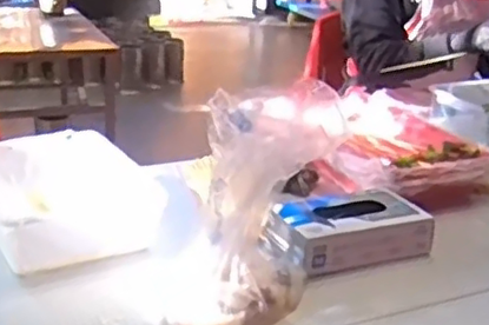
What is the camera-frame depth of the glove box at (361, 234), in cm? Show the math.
Edge pixels: (274, 234), (431, 215)
Physical span across the view ≈ 24.0 cm
Apparent span = √((431 - 274)² + (234 - 215)²) = 158 px
Focal length ≈ 730 px
Distance = focal length × physical span / apparent span = 730 × 24.0 / 158 = 110.9 cm
